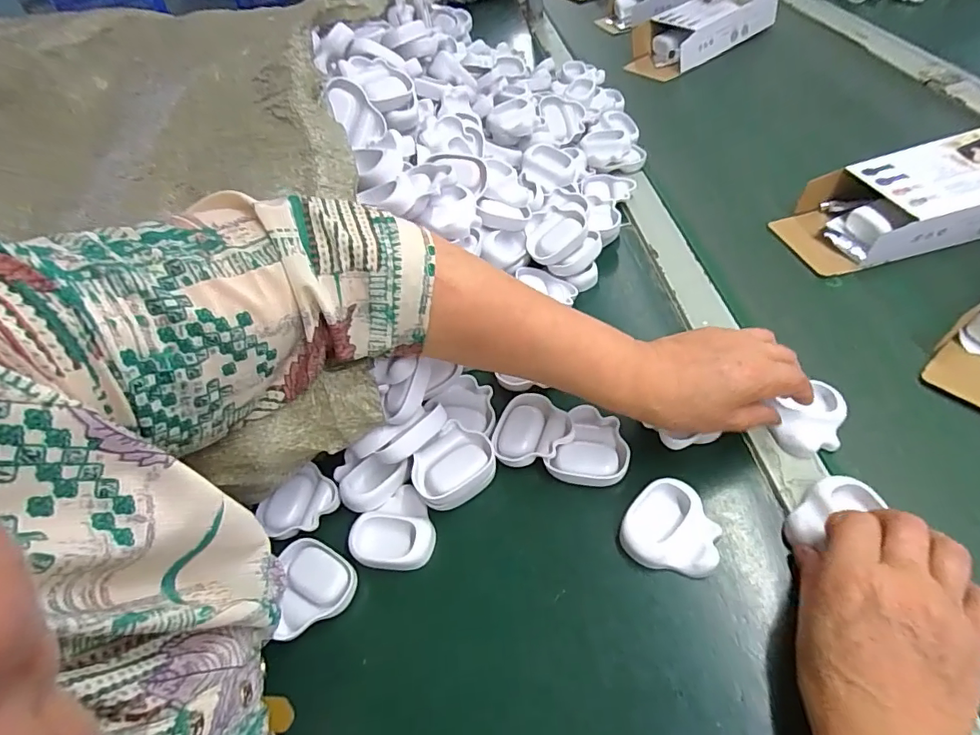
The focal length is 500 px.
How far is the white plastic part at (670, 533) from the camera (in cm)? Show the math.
Edge pixels: (619, 530), (722, 530)
Real size ≈ 7.1 cm
Size in pixels = 722 − 619 = 103 px
Depth = focal length × real size / size in pixels = 500 × 7.1 / 103 = 34.5 cm
